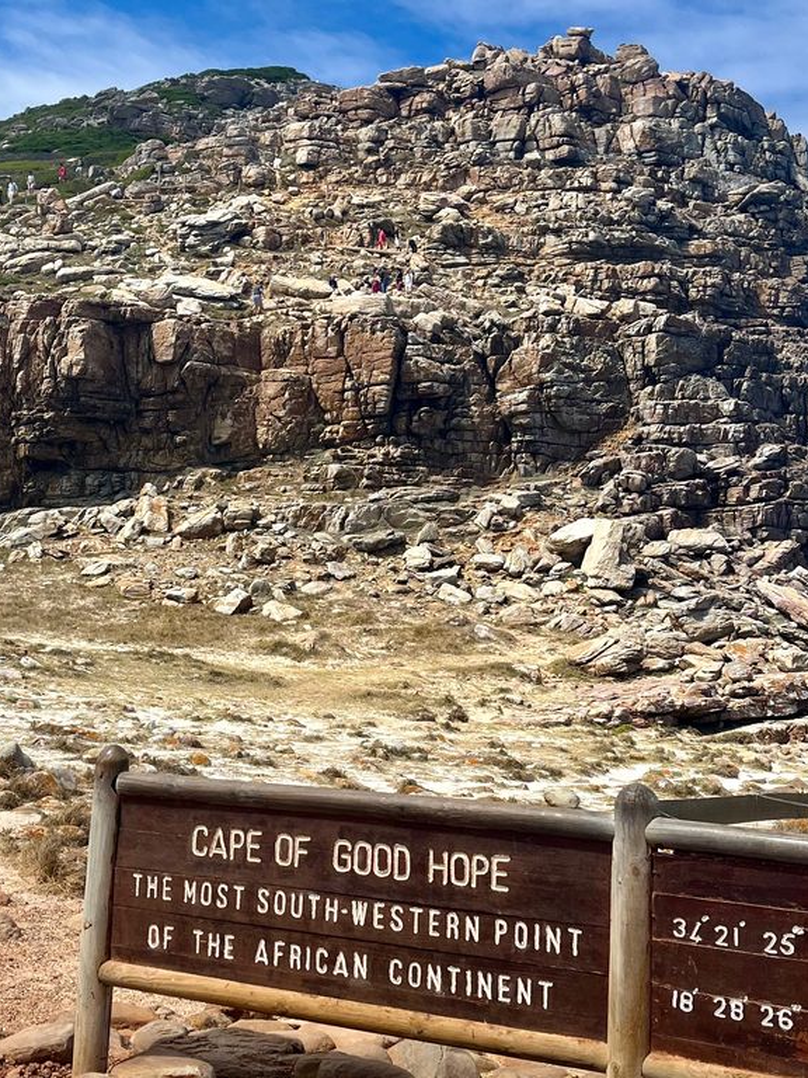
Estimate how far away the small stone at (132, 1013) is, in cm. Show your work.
Edge pixels: (110, 1014), (159, 1017)
Actual span ≈ 28.6 cm
Span in pixels = √((159 - 110)² + (1017 - 1014)²) = 49 px
Focal length ≈ 1030 px
Depth = focal length · actual span / span in pixels = 1030 · 28.6 / 49 = 601.2 cm
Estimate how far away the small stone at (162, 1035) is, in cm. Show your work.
Edge pixels: (129, 1053), (189, 1029)
Actual span ≈ 35.2 cm
Span in pixels = √((189 - 129)² + (1053 - 1029)²) = 65 px
Depth = focal length · actual span / span in pixels = 1030 · 35.2 / 65 = 557.8 cm
